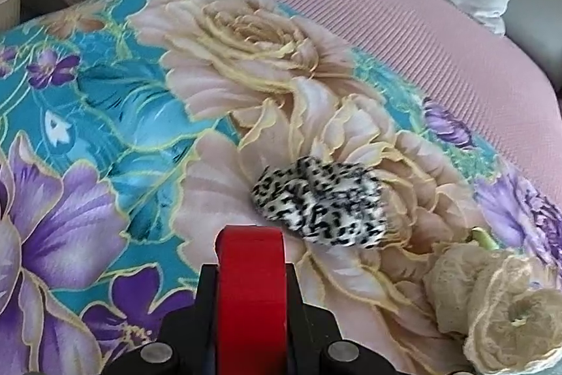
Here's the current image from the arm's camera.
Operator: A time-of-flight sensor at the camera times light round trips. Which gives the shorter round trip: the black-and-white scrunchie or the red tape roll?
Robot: the red tape roll
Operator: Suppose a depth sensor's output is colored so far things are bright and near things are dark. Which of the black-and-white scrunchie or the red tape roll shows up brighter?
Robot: the black-and-white scrunchie
